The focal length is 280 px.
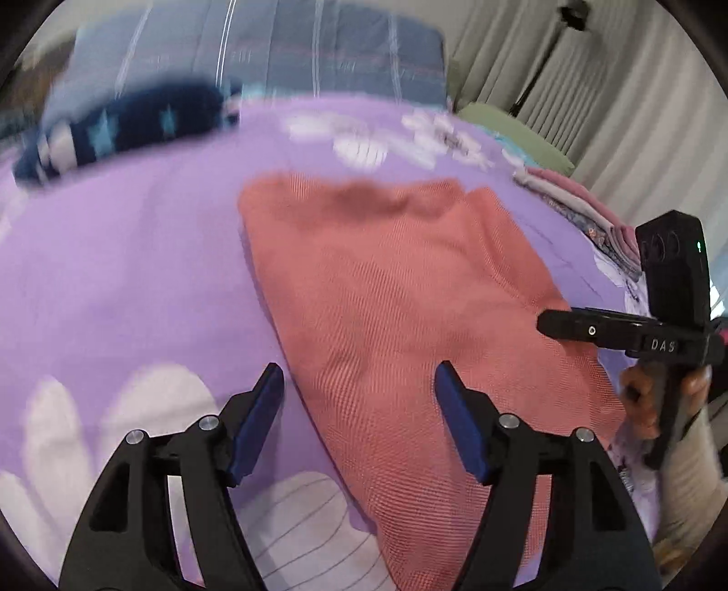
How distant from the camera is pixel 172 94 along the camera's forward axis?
182 millimetres

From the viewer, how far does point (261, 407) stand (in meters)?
0.086

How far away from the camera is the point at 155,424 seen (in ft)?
0.283

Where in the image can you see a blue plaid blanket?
[273,50]

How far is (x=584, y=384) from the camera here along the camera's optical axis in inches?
5.34

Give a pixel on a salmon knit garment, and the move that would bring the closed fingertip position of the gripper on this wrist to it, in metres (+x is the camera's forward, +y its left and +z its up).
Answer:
[387, 296], offset (0.014, -0.014, 0.034)

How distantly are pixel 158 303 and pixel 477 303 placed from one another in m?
0.181

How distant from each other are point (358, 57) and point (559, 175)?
0.798 m

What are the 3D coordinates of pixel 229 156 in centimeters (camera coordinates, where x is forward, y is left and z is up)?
(21.3, 12.1, 12.7)

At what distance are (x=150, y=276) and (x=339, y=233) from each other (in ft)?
0.387

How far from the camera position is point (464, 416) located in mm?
81

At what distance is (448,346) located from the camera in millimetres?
136

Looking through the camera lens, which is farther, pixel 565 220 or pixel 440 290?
pixel 565 220

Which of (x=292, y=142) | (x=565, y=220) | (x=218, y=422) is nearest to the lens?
(x=218, y=422)

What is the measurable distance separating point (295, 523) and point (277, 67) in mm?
970

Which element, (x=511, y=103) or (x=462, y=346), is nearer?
(x=462, y=346)

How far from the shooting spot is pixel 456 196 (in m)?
0.226

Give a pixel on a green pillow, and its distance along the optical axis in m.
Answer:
(514, 132), 0.830 m

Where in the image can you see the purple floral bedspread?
(114, 273)

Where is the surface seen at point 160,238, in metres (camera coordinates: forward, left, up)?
(0.141, 0.126, 0.036)

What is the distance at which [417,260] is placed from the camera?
0.561 ft
